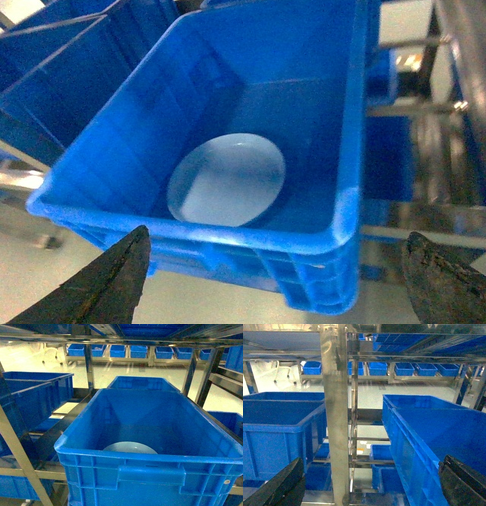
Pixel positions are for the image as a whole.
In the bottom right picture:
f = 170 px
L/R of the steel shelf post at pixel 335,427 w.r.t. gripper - Left
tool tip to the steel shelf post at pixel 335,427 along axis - 0.179 m
